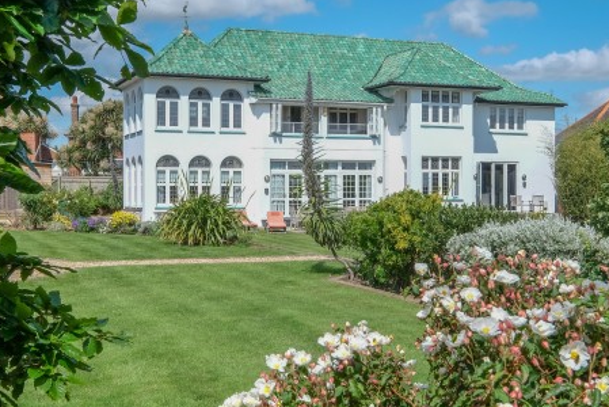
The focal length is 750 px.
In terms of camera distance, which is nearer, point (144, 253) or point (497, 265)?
point (497, 265)

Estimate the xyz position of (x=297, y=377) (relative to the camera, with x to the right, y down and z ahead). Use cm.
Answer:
(-4, 98, 424)

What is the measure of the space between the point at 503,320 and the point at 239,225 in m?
21.6

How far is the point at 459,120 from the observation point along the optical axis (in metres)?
37.2

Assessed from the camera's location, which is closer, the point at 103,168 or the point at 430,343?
the point at 430,343

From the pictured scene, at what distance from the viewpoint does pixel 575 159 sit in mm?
31033

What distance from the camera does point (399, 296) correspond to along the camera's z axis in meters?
15.2

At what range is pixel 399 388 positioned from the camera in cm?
415

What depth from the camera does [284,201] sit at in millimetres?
36514

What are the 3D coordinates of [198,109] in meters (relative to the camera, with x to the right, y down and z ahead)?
(-4.87, -4.35, 34.88)

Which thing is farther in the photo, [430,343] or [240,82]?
[240,82]

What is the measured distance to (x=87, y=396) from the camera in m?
8.11

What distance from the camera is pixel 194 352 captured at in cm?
1014

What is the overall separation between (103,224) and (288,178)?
9.19 meters

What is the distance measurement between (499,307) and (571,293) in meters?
0.39

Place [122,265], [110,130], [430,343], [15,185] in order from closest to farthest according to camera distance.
[15,185] < [430,343] < [122,265] < [110,130]

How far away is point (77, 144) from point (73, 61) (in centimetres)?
5502

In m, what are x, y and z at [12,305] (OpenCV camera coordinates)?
(-1.10, 0.39, 2.87)

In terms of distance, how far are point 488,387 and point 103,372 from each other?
6588mm

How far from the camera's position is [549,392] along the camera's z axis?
3.36m

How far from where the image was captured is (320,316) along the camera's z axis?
12616mm

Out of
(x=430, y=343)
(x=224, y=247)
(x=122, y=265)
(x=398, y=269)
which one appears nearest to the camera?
(x=430, y=343)

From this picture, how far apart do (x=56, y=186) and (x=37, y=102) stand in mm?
40122
